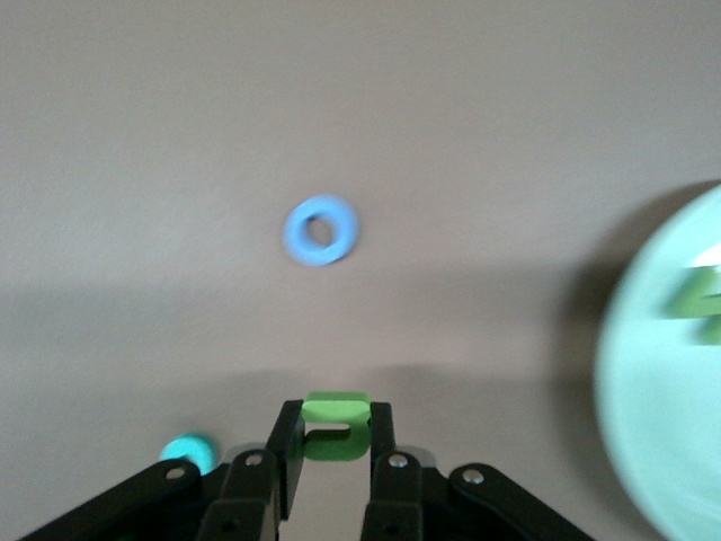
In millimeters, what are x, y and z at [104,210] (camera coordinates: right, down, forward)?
(-128, -32, 213)

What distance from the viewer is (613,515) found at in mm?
215

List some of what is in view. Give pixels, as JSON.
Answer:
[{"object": "green U-shaped letter", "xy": [335, 426]}]

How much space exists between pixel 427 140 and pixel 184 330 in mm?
151

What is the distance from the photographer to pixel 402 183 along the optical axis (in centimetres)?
21.0

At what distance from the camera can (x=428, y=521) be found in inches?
4.23

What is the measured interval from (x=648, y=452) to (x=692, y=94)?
6.64 inches

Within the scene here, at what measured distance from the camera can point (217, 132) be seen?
0.691ft

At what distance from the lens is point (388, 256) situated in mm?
211

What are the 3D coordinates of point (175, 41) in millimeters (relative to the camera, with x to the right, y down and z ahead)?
(-91, -113, 209)

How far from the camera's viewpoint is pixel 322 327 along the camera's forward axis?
0.701 feet

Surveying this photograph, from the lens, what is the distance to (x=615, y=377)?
0.646 feet

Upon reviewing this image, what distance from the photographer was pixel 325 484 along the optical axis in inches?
8.56

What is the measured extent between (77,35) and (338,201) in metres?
0.150

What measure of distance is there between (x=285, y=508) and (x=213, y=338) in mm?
107

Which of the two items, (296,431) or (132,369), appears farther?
(132,369)

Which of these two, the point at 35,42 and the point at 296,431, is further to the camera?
the point at 35,42
